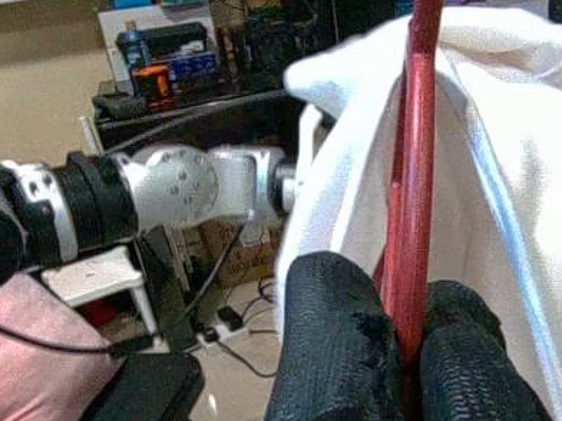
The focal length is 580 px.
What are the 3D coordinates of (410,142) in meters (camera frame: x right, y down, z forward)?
(0.021, -0.011, 0.092)

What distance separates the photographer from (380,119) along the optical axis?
0.130 m

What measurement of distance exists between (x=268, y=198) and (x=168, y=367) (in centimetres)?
61.1

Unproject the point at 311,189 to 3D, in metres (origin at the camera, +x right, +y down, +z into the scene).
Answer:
(0.009, -0.006, 0.157)

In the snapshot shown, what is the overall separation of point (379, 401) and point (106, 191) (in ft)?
1.167

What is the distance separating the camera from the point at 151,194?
0.406 m

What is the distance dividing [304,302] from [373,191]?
6.6 centimetres

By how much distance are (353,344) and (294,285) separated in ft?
0.068

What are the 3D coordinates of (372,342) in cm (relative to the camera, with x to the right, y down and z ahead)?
(1.1, 1.6, 6.7)

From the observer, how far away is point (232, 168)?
17.39 inches

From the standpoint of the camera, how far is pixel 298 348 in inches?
2.74

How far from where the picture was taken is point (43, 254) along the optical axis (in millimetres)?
374

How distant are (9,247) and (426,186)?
31.3cm

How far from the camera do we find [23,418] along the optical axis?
866mm

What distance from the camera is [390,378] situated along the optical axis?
0.205 ft

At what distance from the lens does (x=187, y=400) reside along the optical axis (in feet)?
3.023

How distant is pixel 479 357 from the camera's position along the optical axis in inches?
2.68
